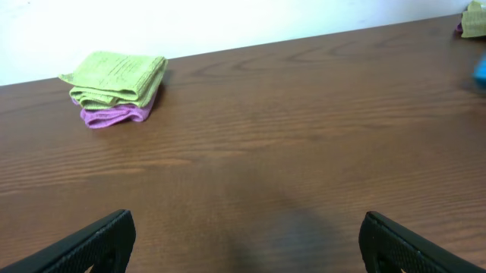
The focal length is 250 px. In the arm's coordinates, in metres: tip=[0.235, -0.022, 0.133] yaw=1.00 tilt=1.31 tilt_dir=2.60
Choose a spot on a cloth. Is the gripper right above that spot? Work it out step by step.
Cloth: pixel (115, 79)
Going straight down, the gripper lands: below the image
Gap right in the image ≈ -0.216 m
Gap up in the image ≈ 0.305 m
Image right, in the arm's axes = (cos(yaw), sin(yaw)) = (cos(1.00), sin(1.00)) = (0.540, 0.841)
Image up, in the arm's axes = (-sin(yaw), cos(yaw)) = (-0.841, 0.540)
Move = gap right × image right + gap up × image up = -0.216 × (0.540, 0.841) + 0.305 × (-0.841, 0.540) = (-0.373, -0.017) m
New position = tip + move = (0.235, -0.022) + (-0.373, -0.017) = (-0.138, -0.039) m
Length of the move = √((-0.373)² + (-0.017)²) = 0.373 m
Lined up (within 0.02 m)? 0.373 ≥ 0.02, so no
